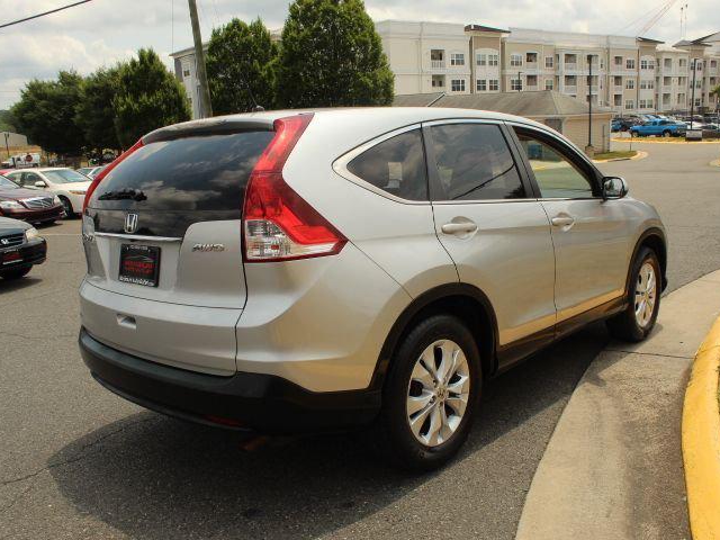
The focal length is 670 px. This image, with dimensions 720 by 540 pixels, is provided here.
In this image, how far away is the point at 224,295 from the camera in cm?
288

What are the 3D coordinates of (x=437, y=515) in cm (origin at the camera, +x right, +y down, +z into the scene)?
(35, 112, 303)

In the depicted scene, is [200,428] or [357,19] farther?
[357,19]

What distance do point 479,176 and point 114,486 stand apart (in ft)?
8.38

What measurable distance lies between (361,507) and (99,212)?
2.02 m

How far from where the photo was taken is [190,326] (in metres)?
2.92

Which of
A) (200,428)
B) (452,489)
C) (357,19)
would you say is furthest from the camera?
(357,19)

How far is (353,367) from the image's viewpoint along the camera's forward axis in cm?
292

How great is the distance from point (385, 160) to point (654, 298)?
133 inches

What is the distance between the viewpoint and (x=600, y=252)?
15.0 feet

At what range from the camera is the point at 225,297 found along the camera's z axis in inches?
113

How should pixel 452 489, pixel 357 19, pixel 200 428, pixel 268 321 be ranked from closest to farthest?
pixel 268 321
pixel 452 489
pixel 200 428
pixel 357 19

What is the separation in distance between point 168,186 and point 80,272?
7607mm

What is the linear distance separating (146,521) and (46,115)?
58786 mm

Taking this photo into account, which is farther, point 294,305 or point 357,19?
point 357,19

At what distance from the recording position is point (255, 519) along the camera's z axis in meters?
3.05

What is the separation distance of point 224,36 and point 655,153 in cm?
2855

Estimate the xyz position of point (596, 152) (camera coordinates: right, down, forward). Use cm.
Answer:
(1744, -866, 4901)

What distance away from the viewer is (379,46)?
126 feet

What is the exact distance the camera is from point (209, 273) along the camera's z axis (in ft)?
9.56

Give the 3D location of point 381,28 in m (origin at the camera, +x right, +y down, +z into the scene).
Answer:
(2.31, -25.43, 70.30)

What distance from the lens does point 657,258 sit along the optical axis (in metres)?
5.59

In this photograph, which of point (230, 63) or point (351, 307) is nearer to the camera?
point (351, 307)
